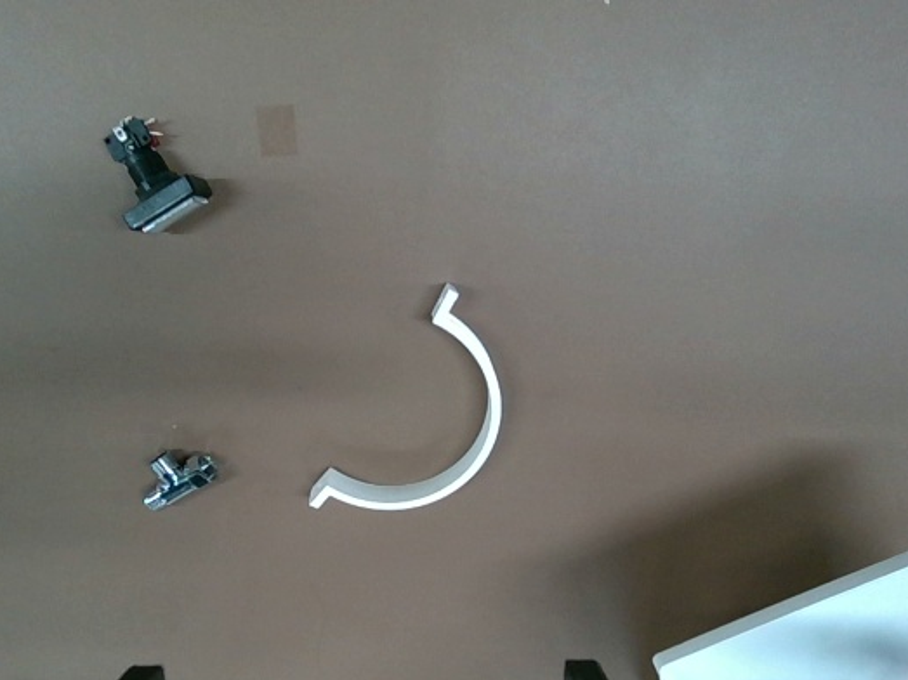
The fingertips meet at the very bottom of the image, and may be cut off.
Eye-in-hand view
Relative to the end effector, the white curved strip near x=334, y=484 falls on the left.
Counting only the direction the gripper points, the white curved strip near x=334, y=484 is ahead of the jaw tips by 0.346 metres.
